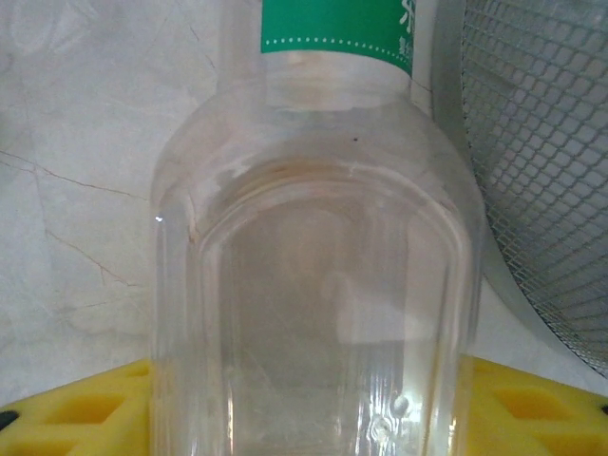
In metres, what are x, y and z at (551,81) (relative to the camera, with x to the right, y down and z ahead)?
(0.048, -0.028, 0.070)

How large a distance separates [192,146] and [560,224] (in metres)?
0.091

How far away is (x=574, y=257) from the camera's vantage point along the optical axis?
8.0 centimetres

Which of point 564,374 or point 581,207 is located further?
point 564,374

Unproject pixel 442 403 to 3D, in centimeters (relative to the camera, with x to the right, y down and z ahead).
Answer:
(3.1, 3.8, 8.0)

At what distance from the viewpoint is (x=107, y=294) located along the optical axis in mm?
105

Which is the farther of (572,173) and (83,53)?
(83,53)

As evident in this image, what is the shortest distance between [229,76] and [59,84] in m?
0.045

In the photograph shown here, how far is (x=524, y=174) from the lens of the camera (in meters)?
0.083

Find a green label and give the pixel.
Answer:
[332,23]

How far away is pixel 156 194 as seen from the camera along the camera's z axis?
4.11 inches

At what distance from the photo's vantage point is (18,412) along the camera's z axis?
2.47 inches

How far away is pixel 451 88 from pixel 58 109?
10.6cm

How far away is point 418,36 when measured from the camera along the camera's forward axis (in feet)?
0.363

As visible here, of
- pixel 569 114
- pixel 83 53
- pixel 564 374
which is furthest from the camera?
pixel 564 374

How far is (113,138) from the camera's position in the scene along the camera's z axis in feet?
0.334

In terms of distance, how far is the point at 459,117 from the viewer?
0.327ft

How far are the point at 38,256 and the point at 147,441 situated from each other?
6.4 cm
